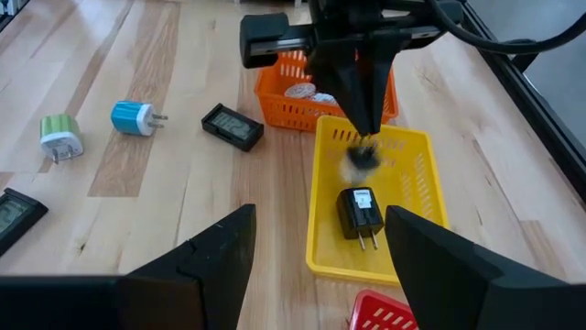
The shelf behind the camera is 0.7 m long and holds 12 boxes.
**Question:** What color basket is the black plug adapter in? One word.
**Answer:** Yellow

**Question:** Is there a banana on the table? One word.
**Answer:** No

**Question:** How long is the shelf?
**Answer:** 0.7 m

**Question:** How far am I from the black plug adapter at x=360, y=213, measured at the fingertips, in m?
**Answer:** 0.161

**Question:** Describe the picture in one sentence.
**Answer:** A robot arm reaches over a wooden table with colored plastic baskets, plug adapters and small black devices with displays.

